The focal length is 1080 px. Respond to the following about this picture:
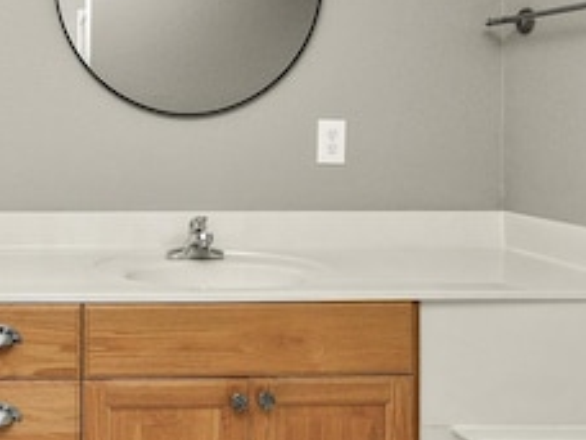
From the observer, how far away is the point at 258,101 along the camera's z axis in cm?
277

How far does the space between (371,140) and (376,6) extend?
35 cm

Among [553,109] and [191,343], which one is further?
[553,109]

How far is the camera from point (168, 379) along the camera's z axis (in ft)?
7.04

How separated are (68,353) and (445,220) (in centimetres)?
116

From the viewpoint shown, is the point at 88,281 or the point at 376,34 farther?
the point at 376,34

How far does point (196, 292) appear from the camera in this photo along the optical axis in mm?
2164

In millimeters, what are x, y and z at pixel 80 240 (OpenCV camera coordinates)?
(-539, 52, 2700)

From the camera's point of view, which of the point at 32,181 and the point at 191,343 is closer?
the point at 191,343

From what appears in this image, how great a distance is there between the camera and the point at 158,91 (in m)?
2.71

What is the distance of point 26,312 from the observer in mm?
2097

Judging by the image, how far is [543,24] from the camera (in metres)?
2.64

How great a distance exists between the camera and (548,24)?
261 centimetres

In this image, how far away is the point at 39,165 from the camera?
2677mm

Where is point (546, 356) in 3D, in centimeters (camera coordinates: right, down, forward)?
(50, 27, 224)

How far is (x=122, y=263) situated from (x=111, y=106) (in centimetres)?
43

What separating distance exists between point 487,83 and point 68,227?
1.15m

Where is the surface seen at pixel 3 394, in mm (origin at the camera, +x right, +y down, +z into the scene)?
(-569, 343, 2094)

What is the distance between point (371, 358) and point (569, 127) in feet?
2.49

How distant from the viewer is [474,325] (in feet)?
7.31

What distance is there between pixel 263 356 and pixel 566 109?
94 centimetres
